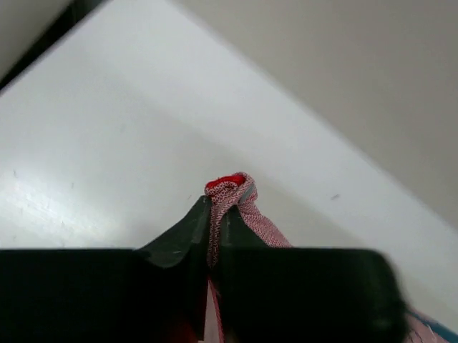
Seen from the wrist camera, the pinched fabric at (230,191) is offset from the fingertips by 7 millimetres to the right.
